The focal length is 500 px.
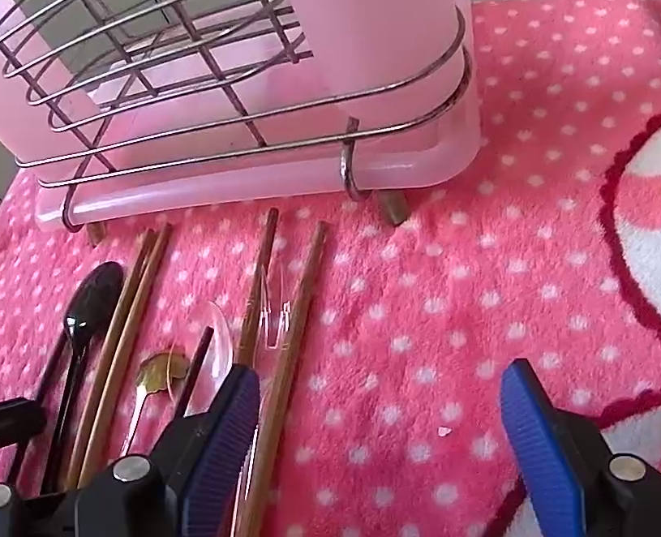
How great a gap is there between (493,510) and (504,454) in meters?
0.02

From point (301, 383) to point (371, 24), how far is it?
13.2 cm

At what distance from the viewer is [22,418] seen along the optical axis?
0.673 feet

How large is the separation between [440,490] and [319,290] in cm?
9.6

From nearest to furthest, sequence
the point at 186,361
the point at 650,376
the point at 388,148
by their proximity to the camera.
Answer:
1. the point at 650,376
2. the point at 388,148
3. the point at 186,361

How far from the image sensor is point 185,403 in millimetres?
194

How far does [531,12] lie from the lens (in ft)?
0.82

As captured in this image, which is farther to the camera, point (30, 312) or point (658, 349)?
point (30, 312)

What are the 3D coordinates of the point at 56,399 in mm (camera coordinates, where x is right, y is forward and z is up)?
(-146, 229, -70)

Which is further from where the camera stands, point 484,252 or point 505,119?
point 505,119

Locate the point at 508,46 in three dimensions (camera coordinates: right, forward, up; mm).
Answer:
(97, 244, 123)

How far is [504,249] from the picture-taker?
188 mm

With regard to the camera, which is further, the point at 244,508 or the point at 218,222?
the point at 218,222

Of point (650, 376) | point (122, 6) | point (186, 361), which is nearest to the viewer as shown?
point (650, 376)

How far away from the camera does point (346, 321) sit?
196mm

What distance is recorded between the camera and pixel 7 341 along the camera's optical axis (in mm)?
267

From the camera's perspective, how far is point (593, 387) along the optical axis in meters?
0.14

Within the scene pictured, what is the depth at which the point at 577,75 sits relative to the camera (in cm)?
21.7

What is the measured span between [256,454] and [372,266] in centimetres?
8.9

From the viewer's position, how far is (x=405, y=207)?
0.710 feet

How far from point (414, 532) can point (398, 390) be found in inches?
2.01

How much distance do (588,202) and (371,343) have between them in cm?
10.5

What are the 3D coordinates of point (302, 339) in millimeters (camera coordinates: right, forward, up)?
(-11, 199, -28)
